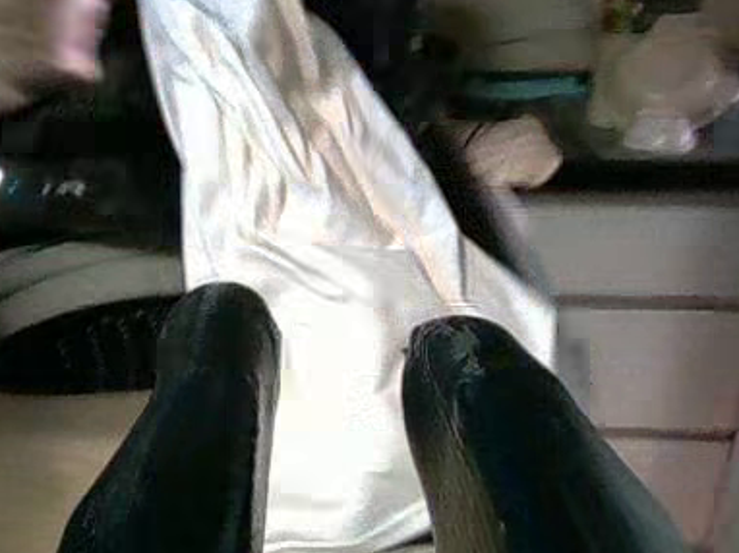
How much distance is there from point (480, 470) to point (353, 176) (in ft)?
0.882

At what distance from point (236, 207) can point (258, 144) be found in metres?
0.028

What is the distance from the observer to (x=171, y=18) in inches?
12.41

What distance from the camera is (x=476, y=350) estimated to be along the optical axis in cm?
9.1

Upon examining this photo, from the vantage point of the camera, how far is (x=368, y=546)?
13.51 inches

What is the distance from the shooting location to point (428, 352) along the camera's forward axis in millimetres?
98

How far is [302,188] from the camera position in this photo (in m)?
0.327

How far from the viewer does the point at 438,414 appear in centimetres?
9.0

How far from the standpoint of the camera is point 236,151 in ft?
1.063

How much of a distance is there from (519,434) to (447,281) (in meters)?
0.266

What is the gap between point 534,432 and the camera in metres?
0.074

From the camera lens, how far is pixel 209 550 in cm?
5.8

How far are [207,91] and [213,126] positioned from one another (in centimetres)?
1.5

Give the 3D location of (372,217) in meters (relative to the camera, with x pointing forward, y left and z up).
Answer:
(0.337, -0.001, 0.025)

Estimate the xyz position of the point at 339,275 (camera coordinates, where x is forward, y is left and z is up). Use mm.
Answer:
(328, 13, 0)

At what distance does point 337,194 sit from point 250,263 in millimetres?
47

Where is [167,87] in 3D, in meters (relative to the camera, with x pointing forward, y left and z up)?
(0.326, 0.086, 0.080)
